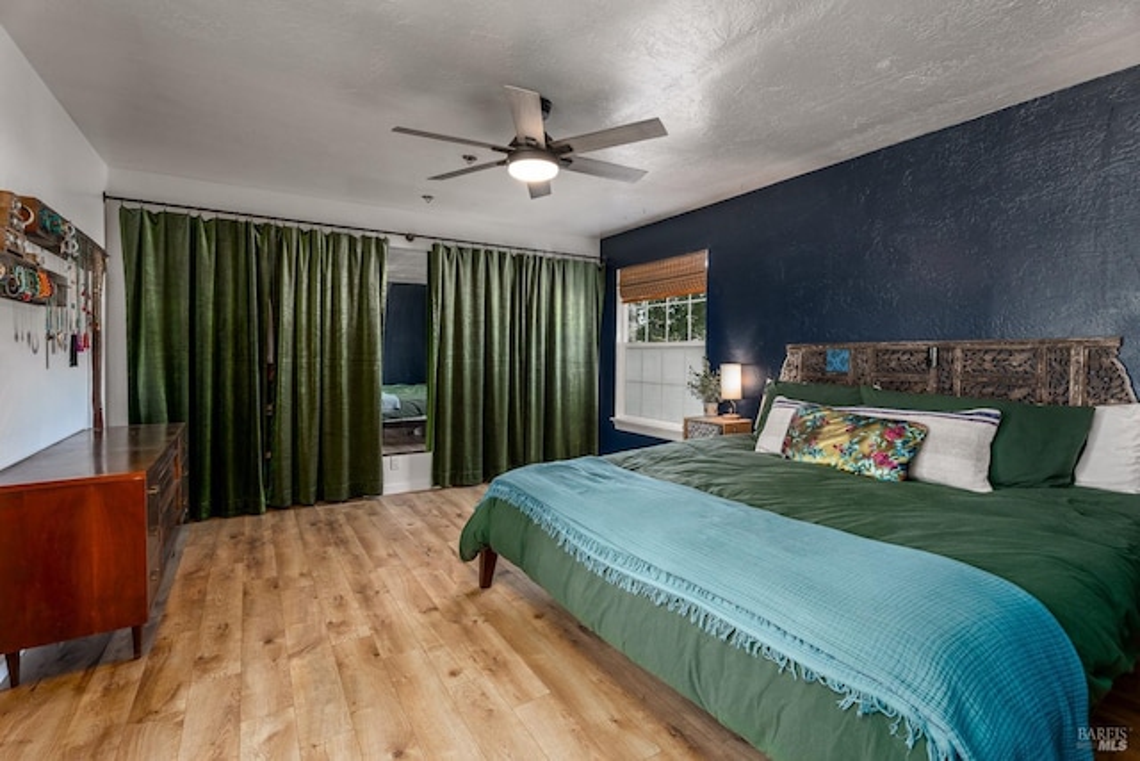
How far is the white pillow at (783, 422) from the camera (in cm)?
323.8
